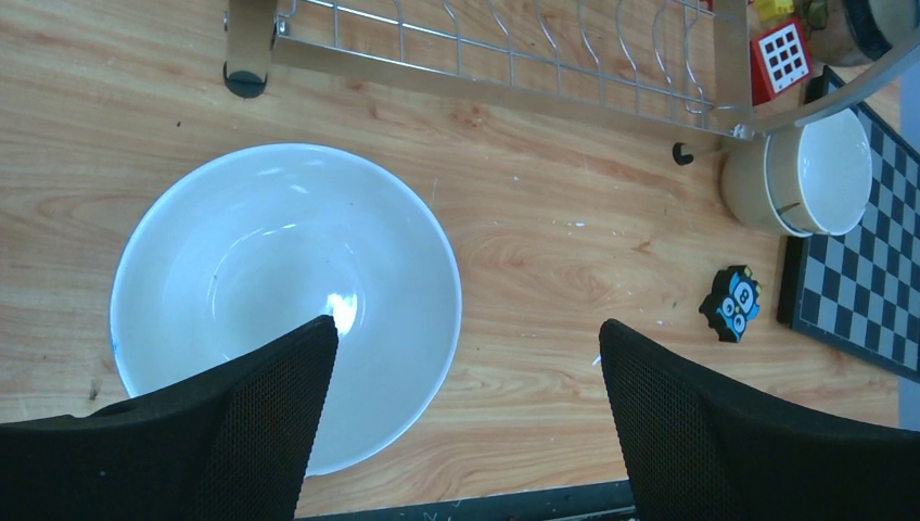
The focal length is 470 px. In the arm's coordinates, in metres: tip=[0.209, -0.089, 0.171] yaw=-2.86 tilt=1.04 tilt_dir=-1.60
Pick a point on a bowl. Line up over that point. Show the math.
Bowl: pixel (289, 236)
Where the gripper would land: (349, 314)
Error right in the image ≈ -0.039 m
Error up in the image ≈ 0.046 m
Image right, in the arm's axes = (cos(yaw), sin(yaw)) = (cos(-2.86), sin(-2.86)) = (-0.961, -0.278)
Image up, in the arm's axes = (-sin(yaw), cos(yaw)) = (0.278, -0.961)
Move = error right × image right + error up × image up = -0.039 × (-0.961, -0.278) + 0.046 × (0.278, -0.961) = (0.050, -0.033) m
Goal = tip + move = (0.209, -0.089) + (0.050, -0.033) = (0.259, -0.122) m
Length of the move = √(0.050² + (-0.033)²) = 0.060 m
Lined up already (within 0.02 m)? 0.060 ≥ 0.02, so no
